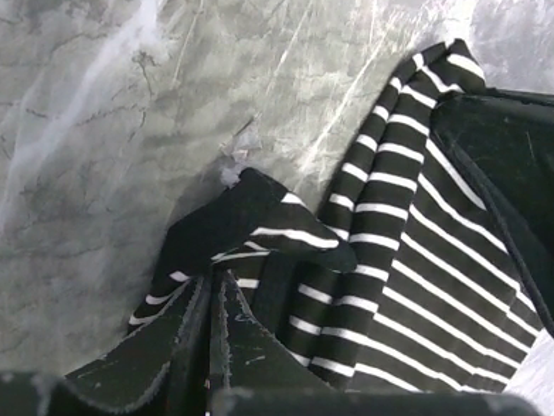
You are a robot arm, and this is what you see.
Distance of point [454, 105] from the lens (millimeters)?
172
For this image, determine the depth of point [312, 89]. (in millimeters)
151
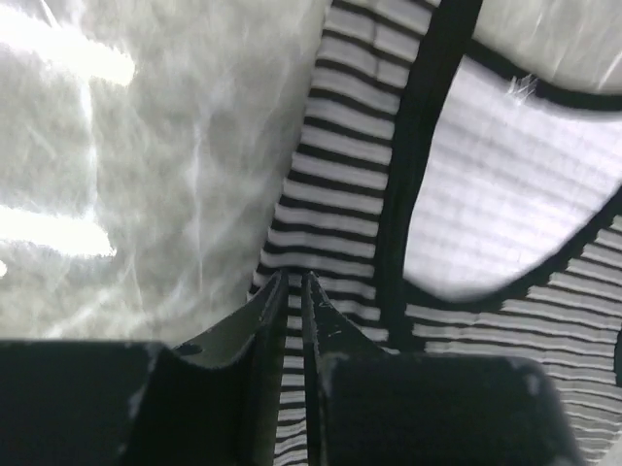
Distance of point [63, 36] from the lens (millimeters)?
108
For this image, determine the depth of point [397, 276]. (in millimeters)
172
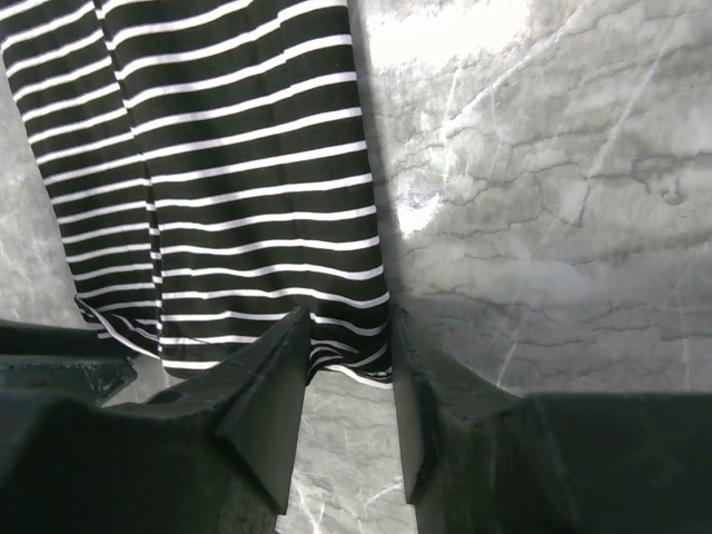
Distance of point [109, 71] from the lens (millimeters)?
169
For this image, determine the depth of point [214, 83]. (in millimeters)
142
